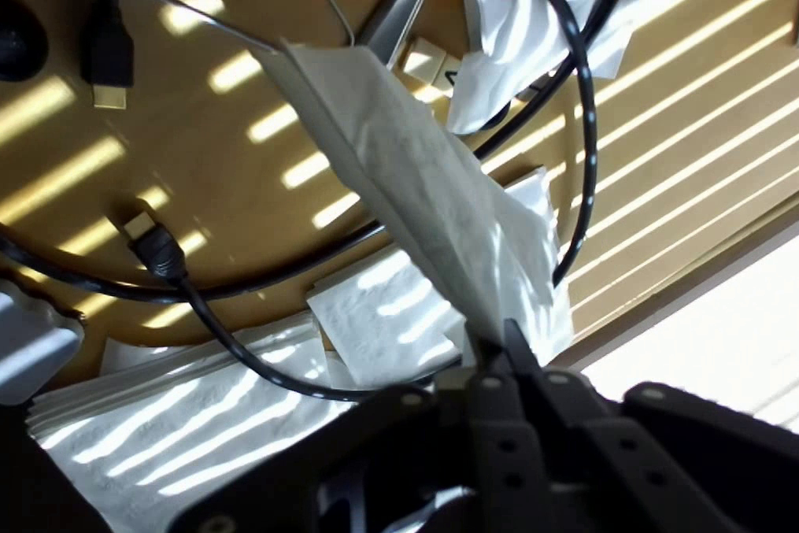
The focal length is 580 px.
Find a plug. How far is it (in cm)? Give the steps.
Location: (109, 49)
Endpoints: (82, 54), (133, 54)
Size in the image = 133 − 82 = 51 px
Actual size ≈ 2.0 cm
Distance = focal length × actual size / size in the image = 580 × 2.0 / 51 = 22.7 cm
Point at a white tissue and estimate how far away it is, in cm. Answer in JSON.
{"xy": [522, 40], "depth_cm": 28.5}
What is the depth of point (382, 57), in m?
0.288
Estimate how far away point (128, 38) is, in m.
0.236
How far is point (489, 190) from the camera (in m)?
0.161
